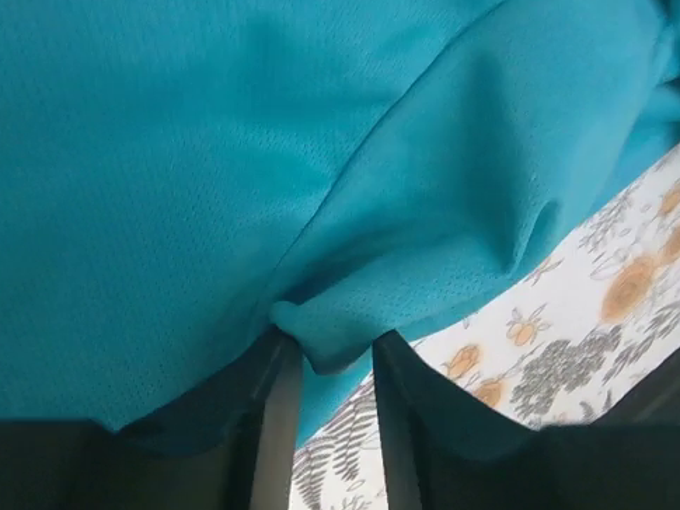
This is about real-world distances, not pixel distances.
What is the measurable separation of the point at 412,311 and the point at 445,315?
25 millimetres

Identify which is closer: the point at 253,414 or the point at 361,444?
the point at 253,414

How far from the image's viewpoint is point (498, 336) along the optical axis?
258 mm

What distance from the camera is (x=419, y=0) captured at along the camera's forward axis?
0.136m

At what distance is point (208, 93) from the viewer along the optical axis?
121mm

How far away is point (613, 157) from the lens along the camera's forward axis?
170mm

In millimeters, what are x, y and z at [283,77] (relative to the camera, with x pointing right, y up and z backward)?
(-13, 41, -128)

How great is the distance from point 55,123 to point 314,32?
0.059 metres

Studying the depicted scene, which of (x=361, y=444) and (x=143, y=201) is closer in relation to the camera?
(x=143, y=201)

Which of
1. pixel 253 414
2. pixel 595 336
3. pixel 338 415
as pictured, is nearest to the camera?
pixel 253 414

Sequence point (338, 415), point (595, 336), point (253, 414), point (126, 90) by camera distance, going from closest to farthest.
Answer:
point (253, 414), point (126, 90), point (338, 415), point (595, 336)

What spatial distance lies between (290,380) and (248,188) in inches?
1.83

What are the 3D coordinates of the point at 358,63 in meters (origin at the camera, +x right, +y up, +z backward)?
(0.004, 0.046, -0.133)

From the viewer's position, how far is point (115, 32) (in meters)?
0.106

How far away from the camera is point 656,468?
3.2 cm

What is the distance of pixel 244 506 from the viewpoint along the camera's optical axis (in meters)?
0.070

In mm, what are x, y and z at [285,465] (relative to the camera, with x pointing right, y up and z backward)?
(-12, -46, -119)

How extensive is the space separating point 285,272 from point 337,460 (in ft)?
0.421

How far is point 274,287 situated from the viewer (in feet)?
0.482

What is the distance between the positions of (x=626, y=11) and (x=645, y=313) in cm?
21.8

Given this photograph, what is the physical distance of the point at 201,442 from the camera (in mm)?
66

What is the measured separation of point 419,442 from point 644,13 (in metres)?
0.162

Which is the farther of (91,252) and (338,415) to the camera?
(338,415)
